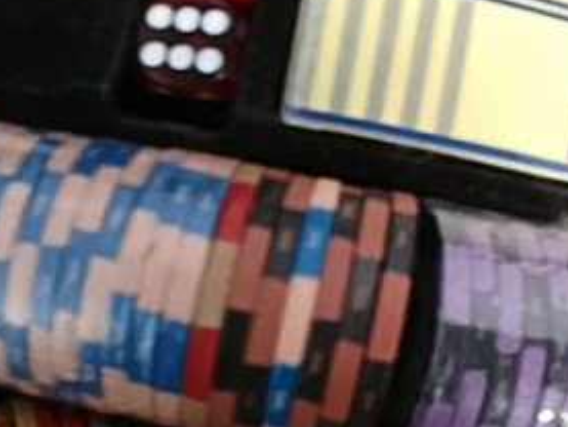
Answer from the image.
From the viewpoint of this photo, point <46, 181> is 8.5cm away.
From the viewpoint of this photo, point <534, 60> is 9.4cm away.
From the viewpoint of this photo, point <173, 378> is 8.1cm away.
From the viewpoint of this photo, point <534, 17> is 9.3cm away.
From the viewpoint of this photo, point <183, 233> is 8.2cm away.
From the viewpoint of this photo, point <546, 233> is 8.9cm away.
